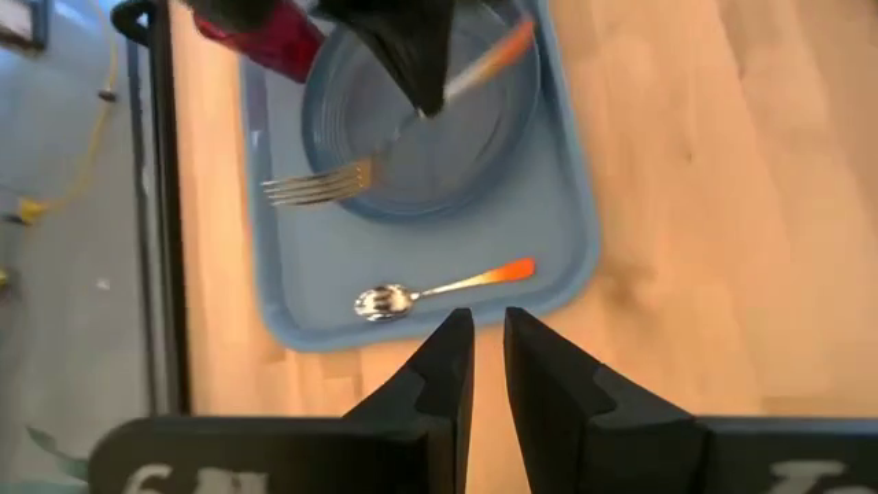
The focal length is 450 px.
Input: Which direction, as seen by the camera, would carry the orange handle located at (501, 51) toward the fork located at (323, 180) rather than away from it: left or right?
Output: left
Input: If I crop the image to keep only what lies left of the gripper, will the orange handle located at (501, 51) still be in the crop?
Output: no
